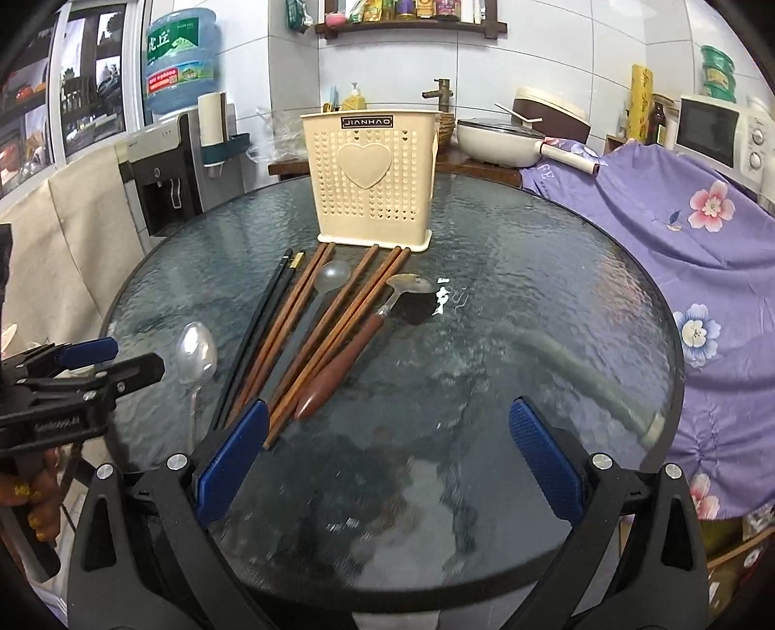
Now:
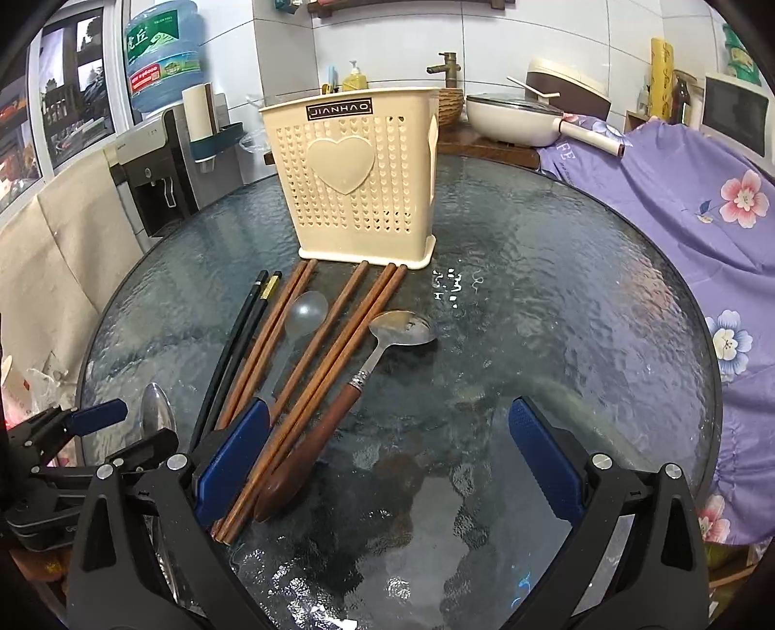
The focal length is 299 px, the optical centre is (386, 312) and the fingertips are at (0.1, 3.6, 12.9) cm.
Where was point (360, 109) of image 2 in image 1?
[383, 123]
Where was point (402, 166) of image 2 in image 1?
[412, 169]
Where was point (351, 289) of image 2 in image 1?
[367, 262]
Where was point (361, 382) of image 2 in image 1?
[384, 314]
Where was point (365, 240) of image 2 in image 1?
[377, 227]
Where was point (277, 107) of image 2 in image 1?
[317, 116]
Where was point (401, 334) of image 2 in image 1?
[412, 285]
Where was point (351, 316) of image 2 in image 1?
[369, 279]
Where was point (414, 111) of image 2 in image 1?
[424, 128]
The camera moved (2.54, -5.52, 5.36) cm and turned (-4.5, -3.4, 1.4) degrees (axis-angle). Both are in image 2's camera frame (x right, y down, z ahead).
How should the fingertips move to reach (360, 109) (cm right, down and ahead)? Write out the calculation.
In image 1: (383, 123)
Lens distortion: too large to triangulate
Estimated depth ≈ 17.5 cm
Right of the camera ≈ -1.9 cm
Down from the camera ≈ -14.4 cm
Offset = (right, down, depth) − fingertips = (-1.9, -14.4, 17.5) − (0.1, 3.6, 12.9) = (-2.0, -18.0, 4.6) cm
Between the fingers? no
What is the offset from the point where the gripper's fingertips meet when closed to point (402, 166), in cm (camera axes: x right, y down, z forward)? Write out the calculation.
In image 1: (412, 169)
Lens distortion: too large to triangulate
Estimated depth ≈ 20.2 cm
Right of the camera ≈ 1.2 cm
Down from the camera ≈ -10.8 cm
Offset = (right, down, depth) − fingertips = (1.2, -10.8, 20.2) − (0.1, 3.6, 12.9) = (1.1, -14.4, 7.3) cm
Between the fingers? no
